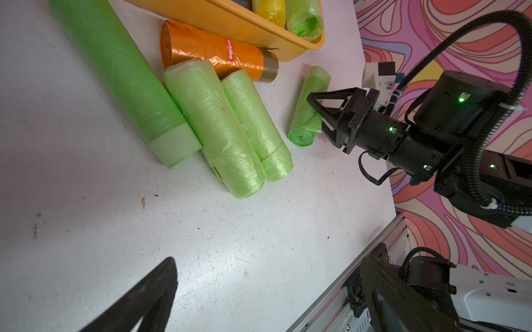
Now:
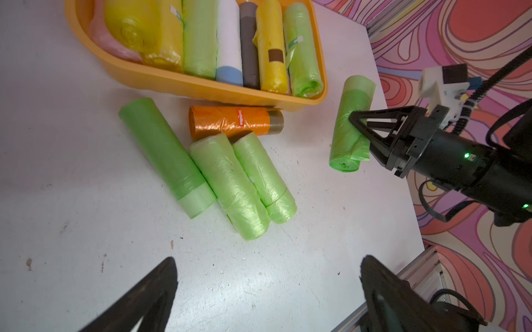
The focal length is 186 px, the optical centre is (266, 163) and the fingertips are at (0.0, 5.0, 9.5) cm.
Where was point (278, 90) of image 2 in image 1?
[275, 22]
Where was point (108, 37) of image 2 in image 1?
out of view
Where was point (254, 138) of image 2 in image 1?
[247, 77]
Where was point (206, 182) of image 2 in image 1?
[187, 123]
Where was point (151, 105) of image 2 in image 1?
[106, 2]
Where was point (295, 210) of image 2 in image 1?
[291, 166]
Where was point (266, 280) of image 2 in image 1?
[259, 245]
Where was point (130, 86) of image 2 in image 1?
out of view
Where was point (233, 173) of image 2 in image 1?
[224, 113]
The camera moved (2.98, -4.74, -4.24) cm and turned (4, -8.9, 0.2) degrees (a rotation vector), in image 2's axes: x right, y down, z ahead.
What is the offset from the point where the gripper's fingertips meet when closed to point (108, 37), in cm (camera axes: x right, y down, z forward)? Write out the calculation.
Match in image 1: out of view, so can't triangulate
Depth by eye ≈ 19.8 cm
Right of the camera ≈ -16.9 cm
Down from the camera ≈ -12.6 cm
Offset = (right, down, depth) - fingertips = (-16.9, -12.6, 19.8) - (0.0, 5.0, 9.5) = (-16.9, -17.6, 10.3) cm
Between the fingers? no
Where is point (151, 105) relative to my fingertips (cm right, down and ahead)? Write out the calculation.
Match in image 1: (106, 2)
Lens distortion: small
With the camera's turn undone = (106, 2) rotated by (-4, 8.9, -0.2) degrees = (157, 39)
Parallax in y = 39 - 105 = -66 px
Pixels from centre = 39 - 163 = -124 px
Depth = (focal length × move down - pixels from centre × move ahead) / parallax = (186 × (-4.74) - (-124) × (-4.24)) / (-66) = (-881.64 - 525.76) / (-66) = -1407.4 / (-66) = 21.3 cm
Right of the camera ≈ -13.1 cm
Down from the camera ≈ -6.3 cm
Offset = (right, down, depth) - fingertips = (-13.1, -6.3, 21.3) - (0.0, 5.0, 9.5) = (-13.1, -11.3, 11.8) cm
Between the fingers? no
